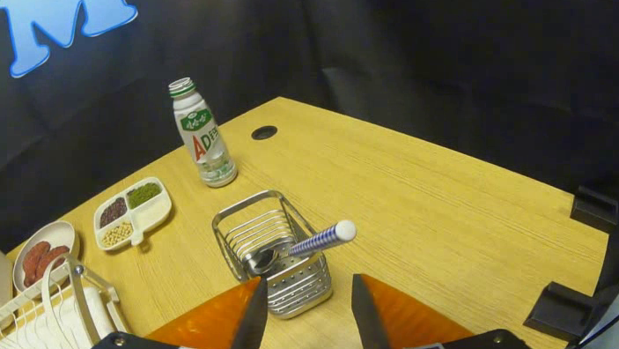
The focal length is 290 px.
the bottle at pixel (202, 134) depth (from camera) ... 38.5 centimeters.
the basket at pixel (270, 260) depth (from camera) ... 26.8 centimeters.
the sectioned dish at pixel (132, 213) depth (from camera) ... 40.3 centimeters.
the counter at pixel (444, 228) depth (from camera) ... 29.8 centimeters.
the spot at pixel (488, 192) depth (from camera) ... 32.5 centimeters.
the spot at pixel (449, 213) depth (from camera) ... 31.4 centimeters.
